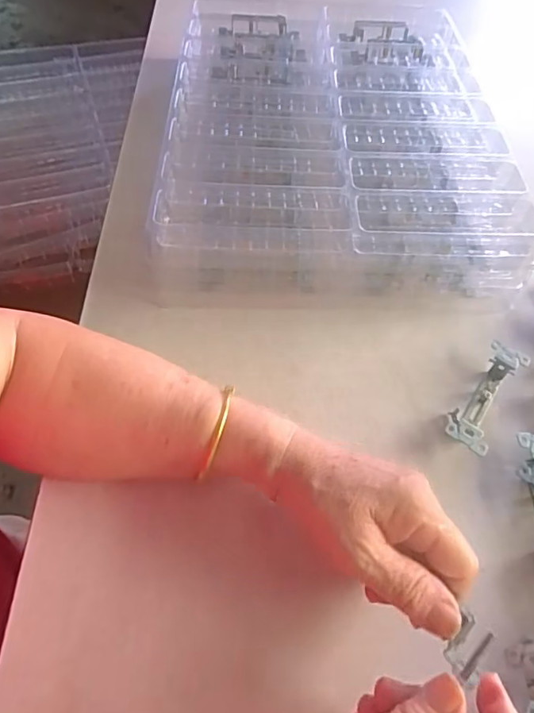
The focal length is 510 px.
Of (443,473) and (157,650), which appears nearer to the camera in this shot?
(157,650)

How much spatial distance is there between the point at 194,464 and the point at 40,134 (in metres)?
0.694

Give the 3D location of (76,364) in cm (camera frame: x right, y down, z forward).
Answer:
(-12.5, 0.2, 35.2)

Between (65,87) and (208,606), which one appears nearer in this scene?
(208,606)

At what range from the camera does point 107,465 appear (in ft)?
1.185

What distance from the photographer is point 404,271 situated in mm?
452

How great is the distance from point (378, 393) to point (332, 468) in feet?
0.432

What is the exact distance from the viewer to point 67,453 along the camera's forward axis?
360 millimetres

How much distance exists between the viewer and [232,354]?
446mm

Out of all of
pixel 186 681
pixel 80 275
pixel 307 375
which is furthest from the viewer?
pixel 80 275

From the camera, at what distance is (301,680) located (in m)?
0.331

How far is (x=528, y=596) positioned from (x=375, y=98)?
0.493 metres

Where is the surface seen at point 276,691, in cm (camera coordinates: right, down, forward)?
(0.8, 19.2, 33.0)

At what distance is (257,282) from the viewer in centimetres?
47.4

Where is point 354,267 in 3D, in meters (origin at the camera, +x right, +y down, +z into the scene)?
(0.080, -0.082, 0.446)

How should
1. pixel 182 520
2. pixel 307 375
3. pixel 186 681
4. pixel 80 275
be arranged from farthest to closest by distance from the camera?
pixel 80 275 → pixel 307 375 → pixel 182 520 → pixel 186 681

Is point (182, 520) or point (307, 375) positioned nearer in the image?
point (182, 520)

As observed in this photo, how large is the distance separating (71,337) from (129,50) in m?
0.855

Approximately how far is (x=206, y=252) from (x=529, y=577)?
1.116 ft

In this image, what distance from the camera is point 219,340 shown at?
45.4cm

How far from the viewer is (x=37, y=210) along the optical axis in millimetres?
721

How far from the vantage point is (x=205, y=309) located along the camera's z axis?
46.8cm

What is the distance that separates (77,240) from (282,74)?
418 mm
